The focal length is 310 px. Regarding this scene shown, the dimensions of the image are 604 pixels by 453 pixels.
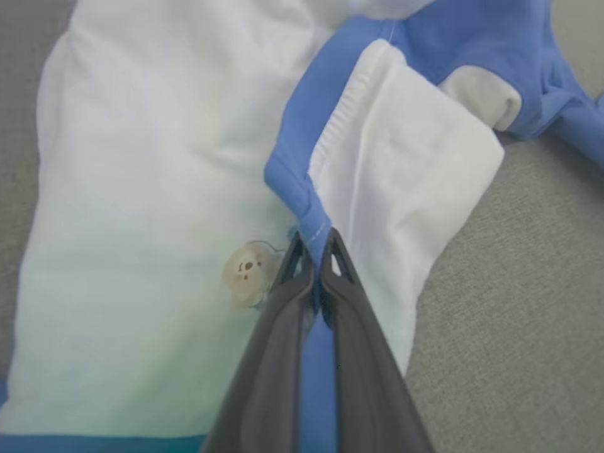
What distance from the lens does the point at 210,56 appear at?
0.149 m

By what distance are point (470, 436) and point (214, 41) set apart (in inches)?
8.29

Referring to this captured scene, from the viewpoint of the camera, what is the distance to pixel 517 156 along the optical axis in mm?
179

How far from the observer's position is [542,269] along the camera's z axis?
6.13 inches

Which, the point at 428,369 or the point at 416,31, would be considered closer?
the point at 428,369

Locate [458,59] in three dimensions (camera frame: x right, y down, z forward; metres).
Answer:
(0.084, -0.090, 0.158)

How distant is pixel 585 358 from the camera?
0.484 feet

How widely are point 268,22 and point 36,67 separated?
0.112 meters

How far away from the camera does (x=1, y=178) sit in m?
0.112

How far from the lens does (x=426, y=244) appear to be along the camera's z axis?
0.135 metres

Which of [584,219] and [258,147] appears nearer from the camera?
[258,147]

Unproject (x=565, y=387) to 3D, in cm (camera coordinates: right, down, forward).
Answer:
(12.4, 7.7, 14.0)

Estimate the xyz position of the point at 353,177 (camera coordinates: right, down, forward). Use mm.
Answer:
(23, -22, 136)

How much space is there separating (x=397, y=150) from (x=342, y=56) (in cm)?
5.8

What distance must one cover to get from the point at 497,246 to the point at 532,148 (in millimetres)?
80

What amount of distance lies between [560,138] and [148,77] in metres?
0.250

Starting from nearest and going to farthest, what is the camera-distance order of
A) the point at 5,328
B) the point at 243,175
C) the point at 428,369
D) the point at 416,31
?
the point at 5,328, the point at 428,369, the point at 243,175, the point at 416,31

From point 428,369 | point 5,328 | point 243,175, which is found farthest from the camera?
point 243,175

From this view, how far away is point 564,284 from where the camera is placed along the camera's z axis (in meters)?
0.157

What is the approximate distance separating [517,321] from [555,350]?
0.083 ft

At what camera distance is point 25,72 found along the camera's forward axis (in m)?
0.130

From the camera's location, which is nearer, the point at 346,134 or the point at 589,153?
the point at 346,134

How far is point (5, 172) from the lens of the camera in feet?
0.371
